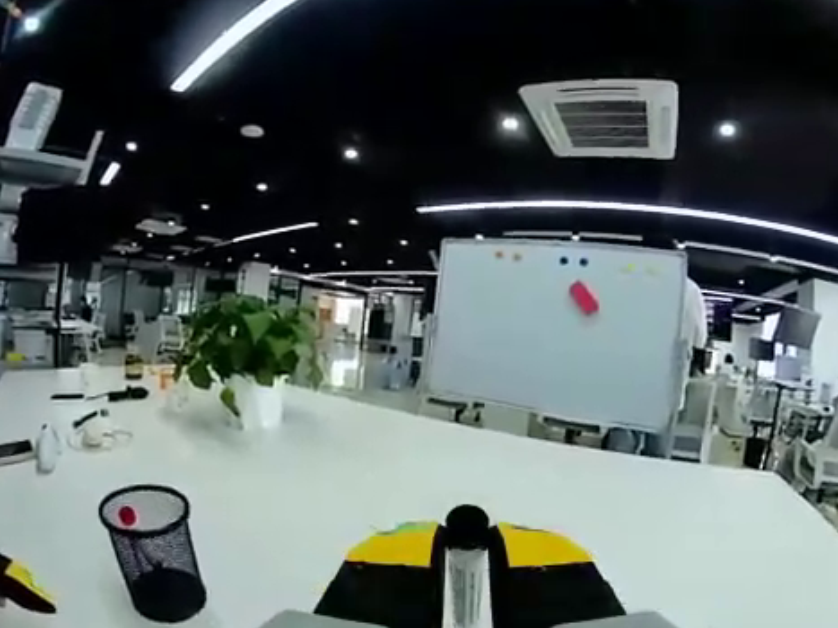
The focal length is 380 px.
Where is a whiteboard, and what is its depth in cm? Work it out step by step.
Pixel: (512, 341)
Opposite edges: (550, 412), (569, 243)
Size in pixels = √((569 − 550)² + (412 − 243)²) = 170 px
Real size ≈ 58.7 cm
Depth = focal length × real size / size in pixels = 380 × 58.7 / 170 = 131.2 cm
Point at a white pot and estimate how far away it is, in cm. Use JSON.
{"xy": [261, 402], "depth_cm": 77.1}
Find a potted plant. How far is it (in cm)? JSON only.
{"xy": [244, 341], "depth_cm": 68.2}
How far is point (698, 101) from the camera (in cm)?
171.8
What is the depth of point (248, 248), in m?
4.584
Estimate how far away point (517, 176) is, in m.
3.394
